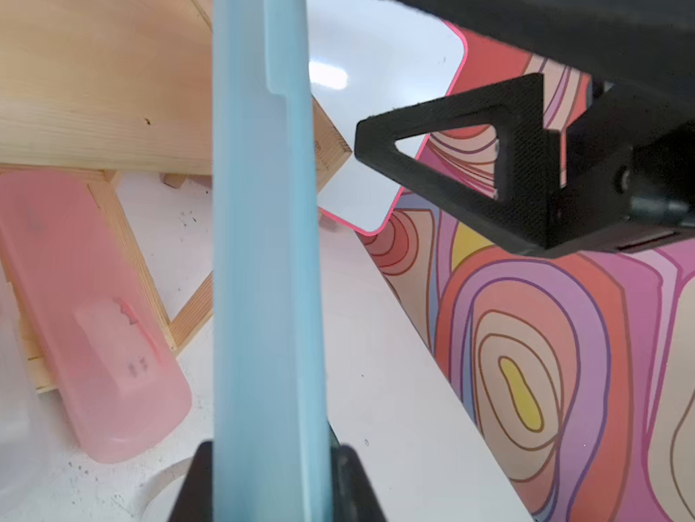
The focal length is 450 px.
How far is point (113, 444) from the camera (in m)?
0.272
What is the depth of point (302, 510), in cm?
7.4
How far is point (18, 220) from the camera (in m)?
0.322
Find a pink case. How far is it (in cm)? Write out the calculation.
Position in the image: (126, 397)
Opposite edges: (34, 329), (140, 286)
Apparent size = sqrt((140 - 34)^2 + (329 - 286)^2) = 114 px
Physical size ≈ 7.8 cm
Depth = focal length * physical size / apparent size = 450 * 7.8 / 114 = 30.8 cm
